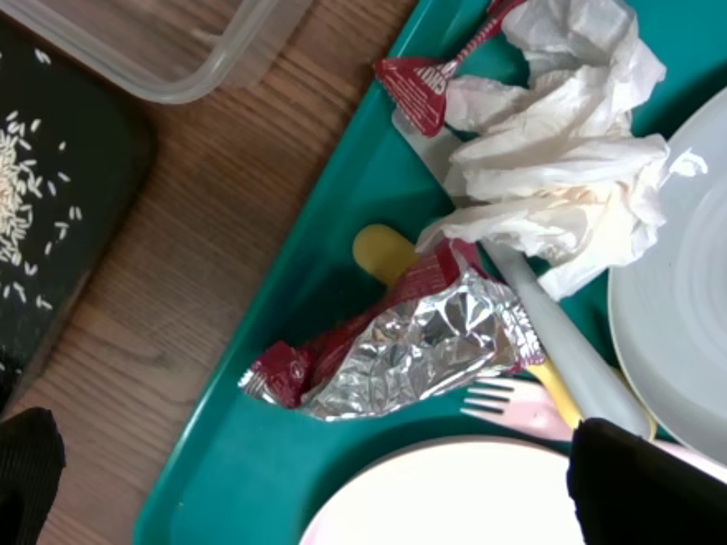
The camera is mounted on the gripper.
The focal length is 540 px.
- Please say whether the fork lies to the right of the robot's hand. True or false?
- True
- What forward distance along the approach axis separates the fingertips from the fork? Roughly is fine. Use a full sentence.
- Projected onto the approach axis, the distance from the fingertips to the fork comes to 12cm.
